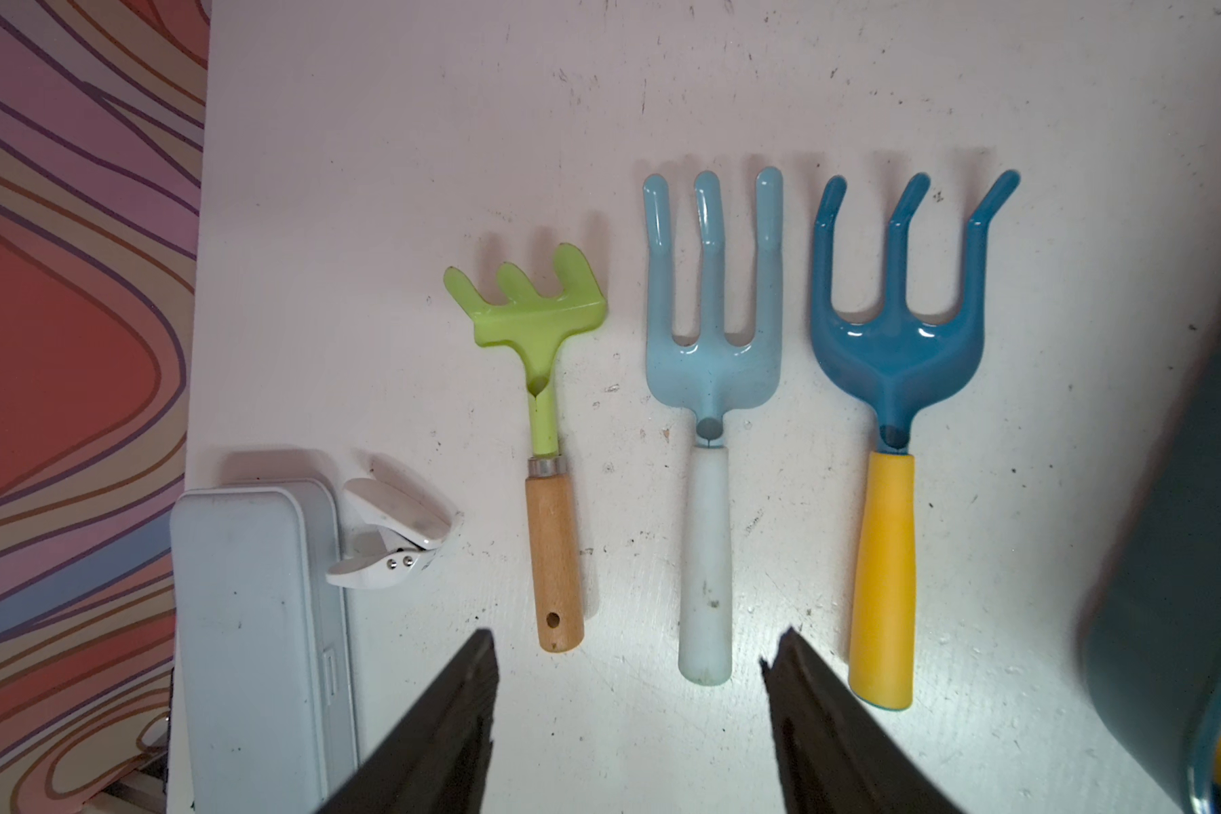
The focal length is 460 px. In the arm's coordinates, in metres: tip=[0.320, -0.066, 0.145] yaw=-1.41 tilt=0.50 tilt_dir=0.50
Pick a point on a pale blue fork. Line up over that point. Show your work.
Pale blue fork: pixel (707, 564)
Spot straight below the gripper: (679, 508)
Error right in the picture ≈ 0.014 m
Error up in the picture ≈ -0.019 m
Picture right, in the arm's axes = (cos(yaw), sin(yaw)) = (cos(-1.41), sin(-1.41)) = (0.160, -0.987)
Picture up, in the arm's axes = (-sin(yaw), cos(yaw)) = (0.987, 0.160)
Move = error right × picture right + error up × picture up = 0.014 × (0.160, -0.987) + (-0.019) × (0.987, 0.160) = (-0.017, -0.017) m
Goal = tip + move = (0.320, -0.066) + (-0.017, -0.017) = (0.303, -0.083) m
Distance to move = √((-0.017)² + (-0.017)²) = 0.024 m
Lined up before the move (within 0.02 m)? 0.024 ≥ 0.02, so no
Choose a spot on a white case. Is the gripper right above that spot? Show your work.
White case: pixel (260, 633)
Spot straight below the gripper: (679, 508)
Error right in the picture ≈ -0.222 m
Error up in the picture ≈ -0.065 m
Picture right, in the arm's axes = (cos(yaw), sin(yaw)) = (cos(-1.41), sin(-1.41)) = (0.160, -0.987)
Picture up, in the arm's axes = (-sin(yaw), cos(yaw)) = (0.987, 0.160)
Move = error right × picture right + error up × picture up = -0.222 × (0.160, -0.987) + (-0.065) × (0.987, 0.160) = (-0.100, 0.209) m
Goal = tip + move = (0.320, -0.066) + (-0.100, 0.209) = (0.220, 0.143) m
Distance to move = √((-0.100)² + 0.209²) = 0.232 m
Lined up (within 0.02 m)? 0.232 ≥ 0.02, so no
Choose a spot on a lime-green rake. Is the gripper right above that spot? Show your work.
Lime-green rake: pixel (552, 550)
Spot straight below the gripper: (679, 508)
Error right in the picture ≈ -0.060 m
Error up in the picture ≈ -0.017 m
Picture right, in the arm's axes = (cos(yaw), sin(yaw)) = (cos(-1.41), sin(-1.41)) = (0.160, -0.987)
Picture up, in the arm's axes = (-sin(yaw), cos(yaw)) = (0.987, 0.160)
Move = error right × picture right + error up × picture up = -0.060 × (0.160, -0.987) + (-0.017) × (0.987, 0.160) = (-0.026, 0.056) m
Goal = tip + move = (0.320, -0.066) + (-0.026, 0.056) = (0.294, -0.010) m
Distance to move = √((-0.026)² + 0.056²) = 0.062 m
Lined up (within 0.02 m)? 0.062 ≥ 0.02, so no
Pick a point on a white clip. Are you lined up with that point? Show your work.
White clip: pixel (393, 536)
Spot straight below the gripper: (679, 508)
Error right in the picture ≈ -0.146 m
Error up in the picture ≈ -0.015 m
Picture right, in the arm's axes = (cos(yaw), sin(yaw)) = (cos(-1.41), sin(-1.41)) = (0.160, -0.987)
Picture up, in the arm's axes = (-sin(yaw), cos(yaw)) = (0.987, 0.160)
Move = error right × picture right + error up × picture up = -0.146 × (0.160, -0.987) + (-0.015) × (0.987, 0.160) = (-0.038, 0.142) m
Goal = tip + move = (0.320, -0.066) + (-0.038, 0.142) = (0.282, 0.076) m
Distance to move = √((-0.038)² + 0.142²) = 0.147 m
Lined up (within 0.02 m)? 0.147 ≥ 0.02, so no
